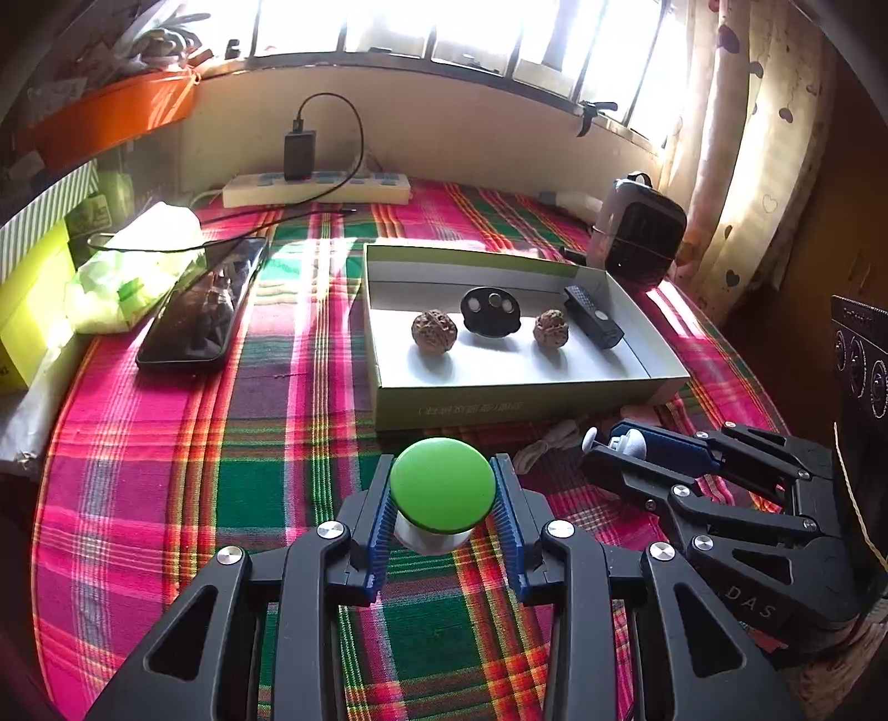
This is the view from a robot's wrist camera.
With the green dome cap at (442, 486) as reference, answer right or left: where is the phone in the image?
left
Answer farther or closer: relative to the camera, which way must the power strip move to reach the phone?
closer
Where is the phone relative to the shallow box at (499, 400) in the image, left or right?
left
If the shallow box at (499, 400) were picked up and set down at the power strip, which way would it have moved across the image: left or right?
left
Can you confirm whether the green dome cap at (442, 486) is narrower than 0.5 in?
nope
